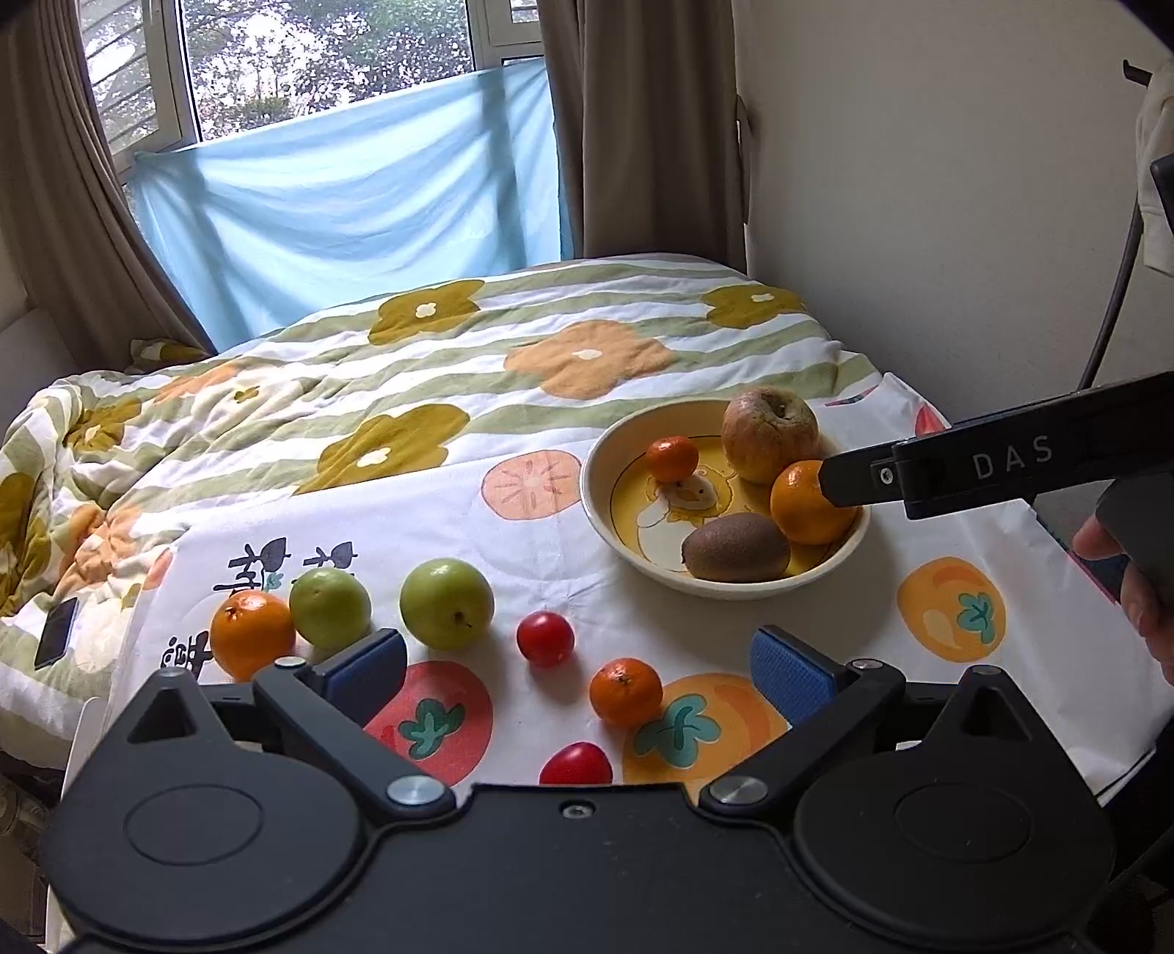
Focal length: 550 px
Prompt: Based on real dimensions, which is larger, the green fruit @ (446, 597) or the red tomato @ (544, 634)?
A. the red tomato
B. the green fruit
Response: B. the green fruit

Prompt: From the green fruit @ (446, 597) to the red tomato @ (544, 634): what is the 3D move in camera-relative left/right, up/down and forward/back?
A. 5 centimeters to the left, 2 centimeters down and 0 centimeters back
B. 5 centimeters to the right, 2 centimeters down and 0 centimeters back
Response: B. 5 centimeters to the right, 2 centimeters down and 0 centimeters back

